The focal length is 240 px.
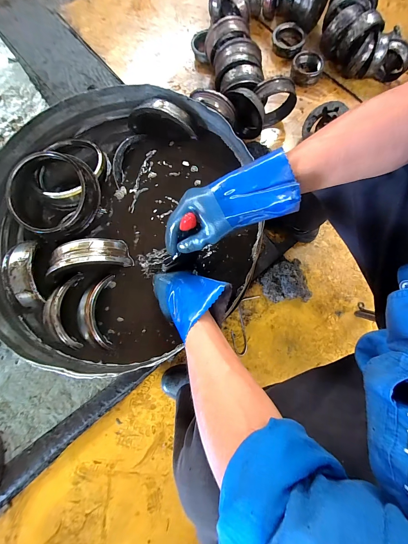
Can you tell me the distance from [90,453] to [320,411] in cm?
75.0

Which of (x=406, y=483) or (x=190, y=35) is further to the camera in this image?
(x=190, y=35)

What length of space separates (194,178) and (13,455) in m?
0.923

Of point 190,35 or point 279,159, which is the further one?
point 190,35

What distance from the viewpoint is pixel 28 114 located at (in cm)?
100.1

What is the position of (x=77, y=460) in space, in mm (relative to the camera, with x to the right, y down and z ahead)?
(-369, 556, 778)

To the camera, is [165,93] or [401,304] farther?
[165,93]

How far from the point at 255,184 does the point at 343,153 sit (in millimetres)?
115

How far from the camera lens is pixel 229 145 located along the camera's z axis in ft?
1.729

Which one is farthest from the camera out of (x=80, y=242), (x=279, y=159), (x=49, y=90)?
(x=49, y=90)

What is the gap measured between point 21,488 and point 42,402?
219 mm

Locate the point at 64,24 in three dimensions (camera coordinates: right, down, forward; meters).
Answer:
(-0.649, -1.169, 1.122)

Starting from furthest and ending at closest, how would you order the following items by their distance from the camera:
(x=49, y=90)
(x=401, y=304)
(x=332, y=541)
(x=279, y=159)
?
(x=49, y=90) > (x=279, y=159) > (x=401, y=304) > (x=332, y=541)

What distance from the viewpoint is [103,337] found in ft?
1.581

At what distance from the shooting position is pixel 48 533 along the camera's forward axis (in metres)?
0.748

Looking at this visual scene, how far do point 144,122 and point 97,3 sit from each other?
47.04 inches

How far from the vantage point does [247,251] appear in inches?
19.27

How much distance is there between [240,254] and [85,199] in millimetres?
335

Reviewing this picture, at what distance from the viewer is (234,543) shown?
192 mm

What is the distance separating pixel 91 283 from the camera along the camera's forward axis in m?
0.517

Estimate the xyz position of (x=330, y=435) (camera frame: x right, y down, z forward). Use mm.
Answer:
(162, 205, 301)

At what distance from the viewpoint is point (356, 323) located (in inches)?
30.07

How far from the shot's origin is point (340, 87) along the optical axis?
96.4cm
